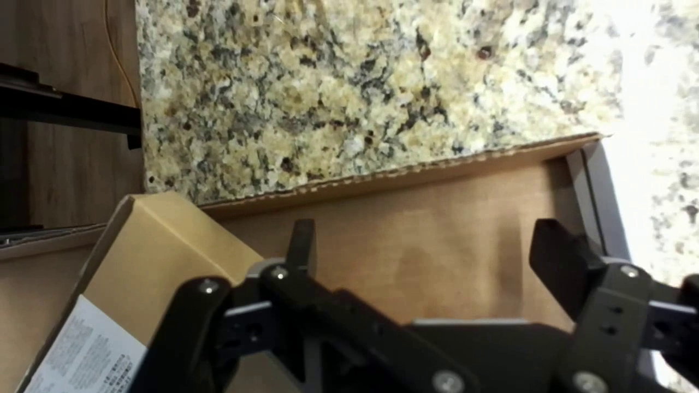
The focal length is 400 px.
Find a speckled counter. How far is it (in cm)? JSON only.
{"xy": [355, 97], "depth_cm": 20.4}
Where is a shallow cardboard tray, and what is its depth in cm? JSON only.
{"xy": [437, 261], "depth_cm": 19.2}
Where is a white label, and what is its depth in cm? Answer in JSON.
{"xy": [87, 353], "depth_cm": 17.6}
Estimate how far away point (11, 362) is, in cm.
27.4
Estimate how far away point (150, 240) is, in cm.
16.1
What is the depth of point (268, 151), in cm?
21.8
